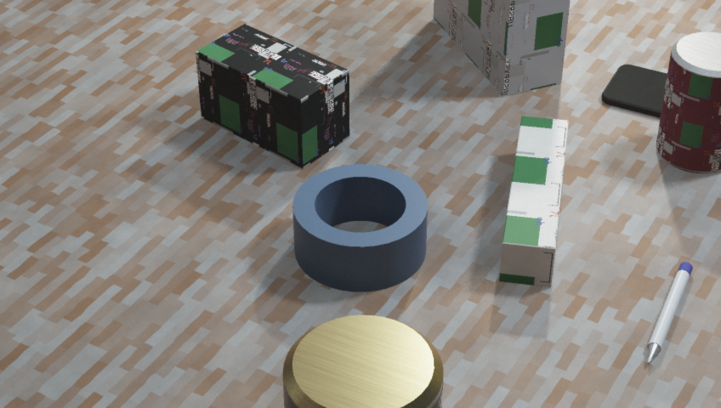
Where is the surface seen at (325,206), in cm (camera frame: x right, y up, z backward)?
(-3.0, -0.2, -114.7)

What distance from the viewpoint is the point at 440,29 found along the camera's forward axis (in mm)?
1436

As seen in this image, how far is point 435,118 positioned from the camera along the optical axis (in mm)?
1302

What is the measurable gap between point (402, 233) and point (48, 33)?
1.780 ft

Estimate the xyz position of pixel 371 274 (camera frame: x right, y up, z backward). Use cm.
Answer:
(0.9, -5.7, -109.1)

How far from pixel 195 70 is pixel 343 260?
37.3 cm

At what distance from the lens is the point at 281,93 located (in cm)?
120.3

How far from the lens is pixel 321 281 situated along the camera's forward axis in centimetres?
110.8

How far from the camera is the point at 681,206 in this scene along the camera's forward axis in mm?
1191

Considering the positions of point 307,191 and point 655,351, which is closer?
point 655,351

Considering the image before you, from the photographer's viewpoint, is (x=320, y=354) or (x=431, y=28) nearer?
(x=320, y=354)

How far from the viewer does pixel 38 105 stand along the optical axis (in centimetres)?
132.0

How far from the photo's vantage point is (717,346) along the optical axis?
1050 mm

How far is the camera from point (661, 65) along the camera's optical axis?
4.517 ft

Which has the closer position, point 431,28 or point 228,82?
point 228,82

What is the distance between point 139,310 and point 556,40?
0.500 m

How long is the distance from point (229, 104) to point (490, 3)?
0.273 meters

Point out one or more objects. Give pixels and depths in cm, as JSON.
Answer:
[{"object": "box", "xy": [534, 202], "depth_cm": 112.7}]
